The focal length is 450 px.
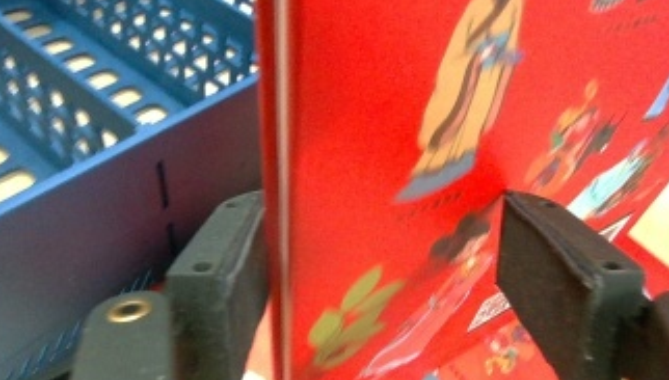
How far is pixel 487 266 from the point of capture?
0.130 meters

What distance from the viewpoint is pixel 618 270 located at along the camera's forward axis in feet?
0.209

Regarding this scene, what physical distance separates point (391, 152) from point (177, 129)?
0.108 metres

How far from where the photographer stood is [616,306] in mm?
64

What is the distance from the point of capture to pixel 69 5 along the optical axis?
0.307 meters

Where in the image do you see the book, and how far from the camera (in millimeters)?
(402, 102), 65 millimeters

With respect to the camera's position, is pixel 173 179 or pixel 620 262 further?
pixel 173 179

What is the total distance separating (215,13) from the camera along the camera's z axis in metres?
0.233

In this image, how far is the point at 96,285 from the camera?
173 millimetres

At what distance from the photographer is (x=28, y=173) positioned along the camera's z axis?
0.233 m

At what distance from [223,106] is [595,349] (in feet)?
0.484

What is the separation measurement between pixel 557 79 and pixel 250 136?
0.145m

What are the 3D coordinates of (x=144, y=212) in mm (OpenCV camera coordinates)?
(-72, 9, 171)

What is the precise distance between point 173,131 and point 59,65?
0.052 metres

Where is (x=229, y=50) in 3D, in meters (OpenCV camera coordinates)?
(-0.057, -0.075, 0.245)

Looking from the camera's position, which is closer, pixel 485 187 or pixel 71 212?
pixel 485 187

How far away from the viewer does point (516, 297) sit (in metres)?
0.087

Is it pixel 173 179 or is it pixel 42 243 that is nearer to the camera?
pixel 42 243

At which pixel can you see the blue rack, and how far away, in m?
[28,154], 0.239 m
